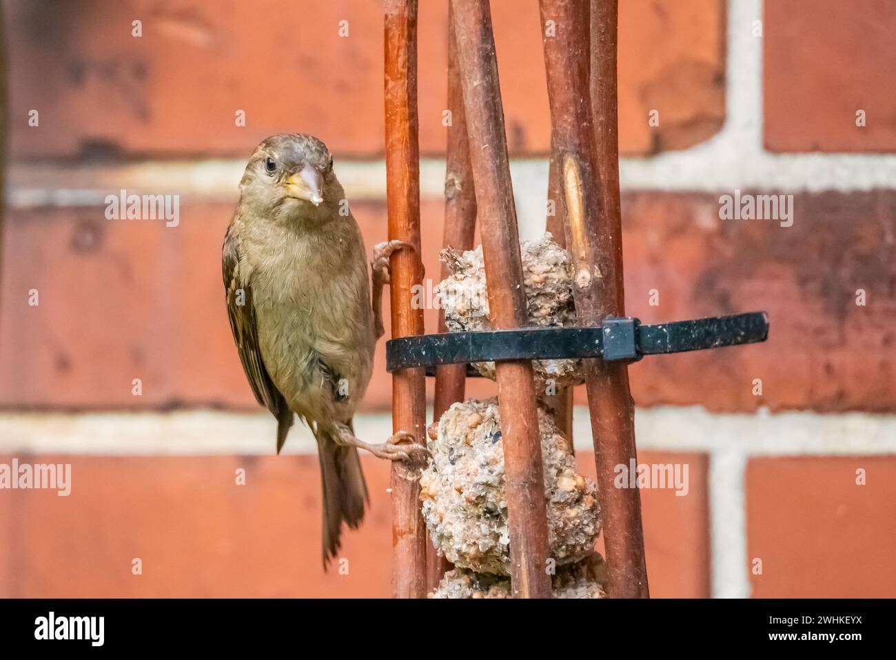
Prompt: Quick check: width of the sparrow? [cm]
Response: 5.0

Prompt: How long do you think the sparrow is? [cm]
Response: 14.2

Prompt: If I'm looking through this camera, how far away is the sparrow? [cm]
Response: 52.2

